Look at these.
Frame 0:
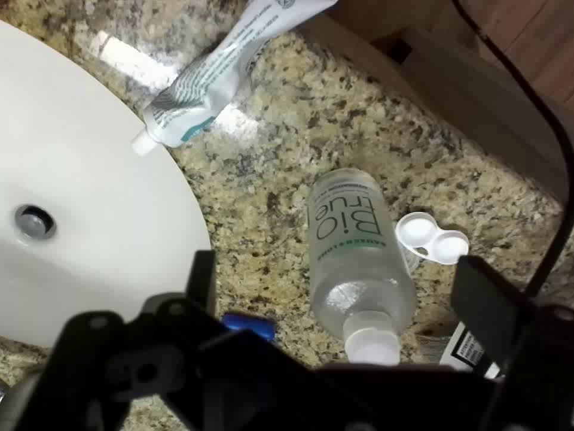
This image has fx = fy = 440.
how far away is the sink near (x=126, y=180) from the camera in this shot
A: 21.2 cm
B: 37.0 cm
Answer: B
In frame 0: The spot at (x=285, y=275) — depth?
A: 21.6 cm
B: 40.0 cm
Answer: B
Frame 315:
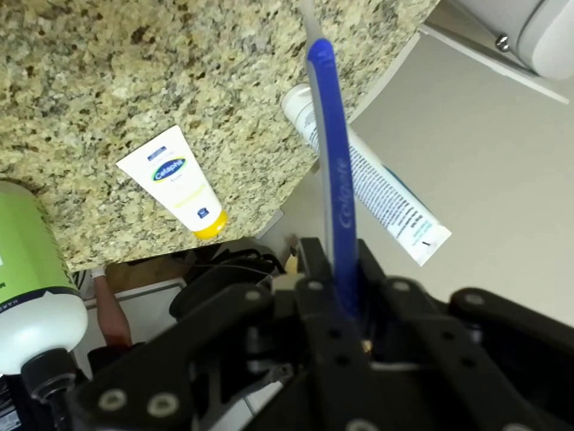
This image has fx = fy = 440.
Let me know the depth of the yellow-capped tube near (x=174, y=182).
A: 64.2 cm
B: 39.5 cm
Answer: B
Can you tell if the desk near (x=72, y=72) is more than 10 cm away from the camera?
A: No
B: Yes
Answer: B
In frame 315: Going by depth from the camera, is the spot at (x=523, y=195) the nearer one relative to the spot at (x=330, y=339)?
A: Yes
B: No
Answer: B
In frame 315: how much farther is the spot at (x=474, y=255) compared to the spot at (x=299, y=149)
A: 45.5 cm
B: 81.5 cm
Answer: B
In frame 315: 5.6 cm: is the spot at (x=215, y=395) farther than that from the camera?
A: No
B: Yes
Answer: B
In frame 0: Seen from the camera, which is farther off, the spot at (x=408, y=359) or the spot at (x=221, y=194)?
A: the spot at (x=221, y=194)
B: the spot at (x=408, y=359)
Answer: B
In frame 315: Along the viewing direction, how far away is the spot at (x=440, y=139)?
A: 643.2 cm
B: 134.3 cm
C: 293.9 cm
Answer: B
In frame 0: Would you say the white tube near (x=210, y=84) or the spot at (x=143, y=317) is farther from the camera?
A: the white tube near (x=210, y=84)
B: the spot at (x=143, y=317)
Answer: A
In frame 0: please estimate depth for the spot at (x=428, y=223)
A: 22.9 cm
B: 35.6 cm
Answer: B
